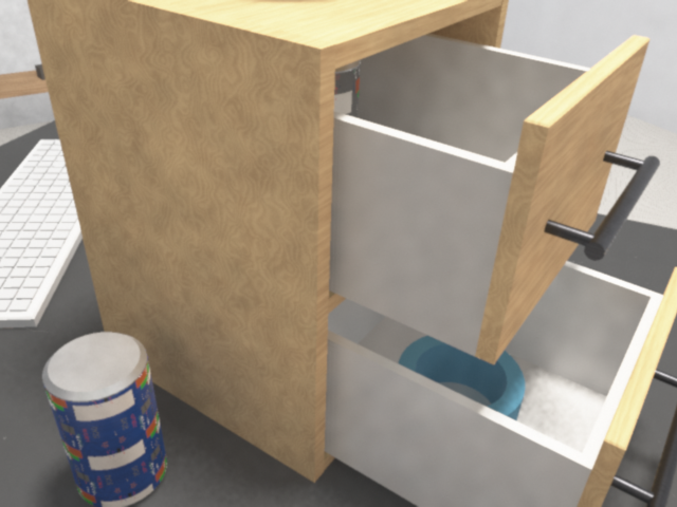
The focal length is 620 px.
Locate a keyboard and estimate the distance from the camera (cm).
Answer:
(10, 251), 71.9 cm

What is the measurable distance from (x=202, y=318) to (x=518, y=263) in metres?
0.26

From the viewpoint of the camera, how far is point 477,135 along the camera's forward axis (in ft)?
1.70

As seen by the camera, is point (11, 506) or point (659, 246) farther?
point (659, 246)

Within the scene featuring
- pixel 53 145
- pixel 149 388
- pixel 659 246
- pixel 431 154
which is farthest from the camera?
pixel 53 145

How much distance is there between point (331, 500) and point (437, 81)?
34.9cm

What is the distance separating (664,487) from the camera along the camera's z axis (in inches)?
15.18

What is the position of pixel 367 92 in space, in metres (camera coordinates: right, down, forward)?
(0.027, -0.147, 0.563)

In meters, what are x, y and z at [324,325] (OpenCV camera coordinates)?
(-0.009, 0.048, 0.412)

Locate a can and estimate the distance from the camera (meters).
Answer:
(107, 417), 0.417 meters

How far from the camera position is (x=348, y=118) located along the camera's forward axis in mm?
345

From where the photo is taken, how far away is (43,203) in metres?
0.81

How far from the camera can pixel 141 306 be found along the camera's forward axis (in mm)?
528

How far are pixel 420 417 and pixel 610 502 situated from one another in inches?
7.67

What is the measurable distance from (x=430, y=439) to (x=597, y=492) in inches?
4.40

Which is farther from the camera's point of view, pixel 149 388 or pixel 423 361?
pixel 423 361

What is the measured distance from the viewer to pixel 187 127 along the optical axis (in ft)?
1.28

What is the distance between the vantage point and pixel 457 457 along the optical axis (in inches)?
16.23

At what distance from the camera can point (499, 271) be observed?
324mm
